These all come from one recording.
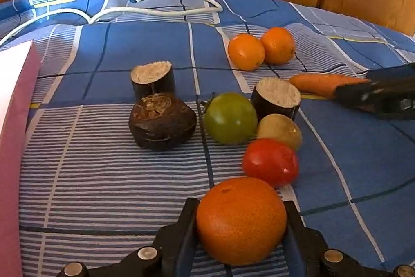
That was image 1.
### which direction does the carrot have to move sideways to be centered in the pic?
Left.

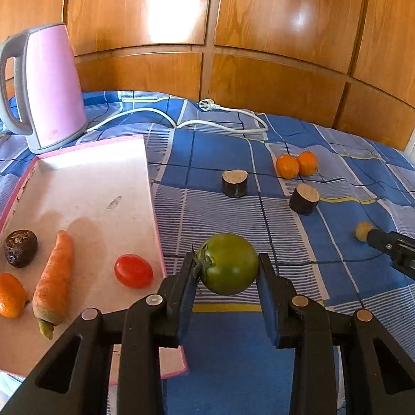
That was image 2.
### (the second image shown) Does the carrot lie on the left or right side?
Left.

